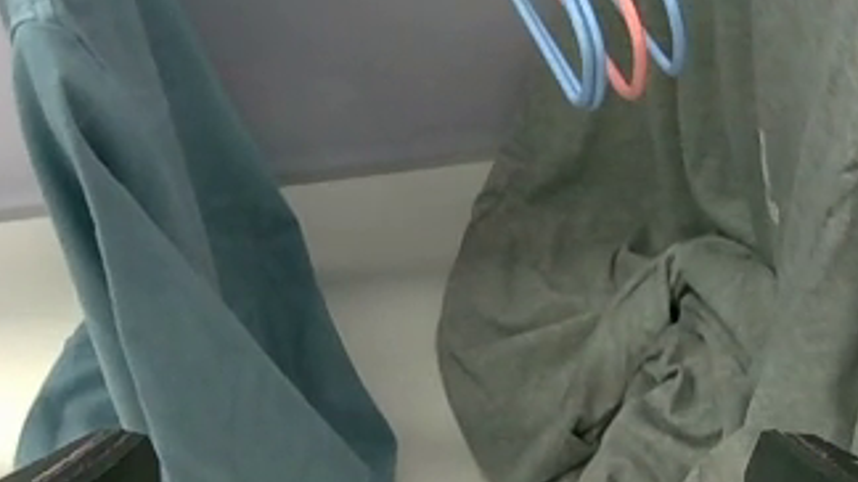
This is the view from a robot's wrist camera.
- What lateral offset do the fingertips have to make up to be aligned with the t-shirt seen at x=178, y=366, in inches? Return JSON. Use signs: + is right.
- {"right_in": -3.5}
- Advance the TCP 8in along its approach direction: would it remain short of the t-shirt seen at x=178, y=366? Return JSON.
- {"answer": false}
